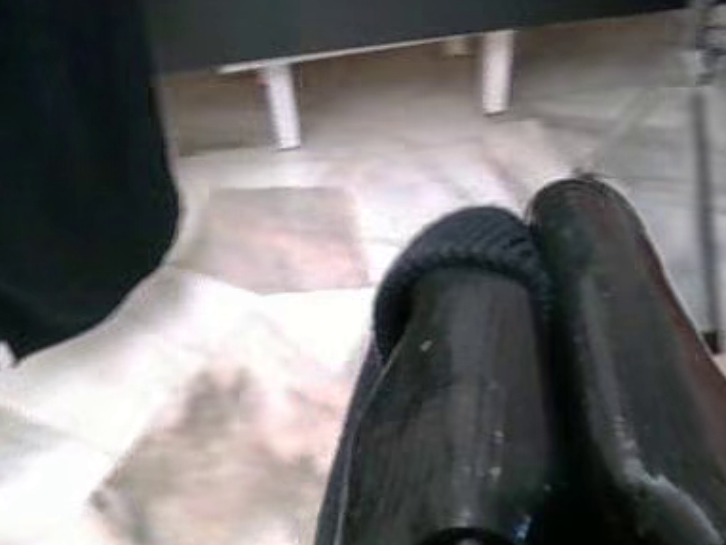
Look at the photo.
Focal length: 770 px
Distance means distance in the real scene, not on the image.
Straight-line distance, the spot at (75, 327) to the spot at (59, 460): sixteen centimetres.
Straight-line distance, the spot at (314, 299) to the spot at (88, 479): thirty-eight centimetres.
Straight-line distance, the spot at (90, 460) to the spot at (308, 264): forty-two centimetres.
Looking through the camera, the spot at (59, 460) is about ninety-five centimetres away.
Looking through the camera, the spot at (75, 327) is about ninety-five centimetres away.
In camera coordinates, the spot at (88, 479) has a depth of ninety-three centimetres.
